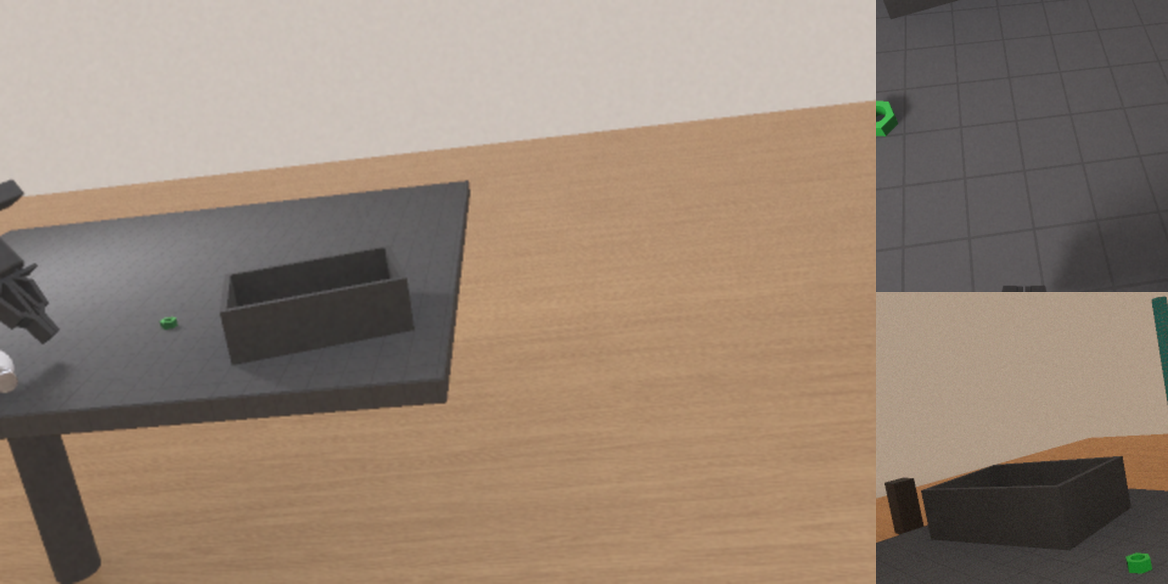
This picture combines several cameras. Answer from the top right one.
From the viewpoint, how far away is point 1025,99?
0.791 ft

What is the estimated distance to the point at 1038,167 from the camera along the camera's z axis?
0.218m

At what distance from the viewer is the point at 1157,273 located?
0.190 meters

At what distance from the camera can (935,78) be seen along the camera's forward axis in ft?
0.816

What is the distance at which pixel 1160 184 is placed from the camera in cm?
21.3

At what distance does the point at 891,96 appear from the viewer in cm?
24.1

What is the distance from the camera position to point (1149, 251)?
19.5 centimetres

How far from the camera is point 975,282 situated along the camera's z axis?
18.7 centimetres

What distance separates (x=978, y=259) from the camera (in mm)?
192
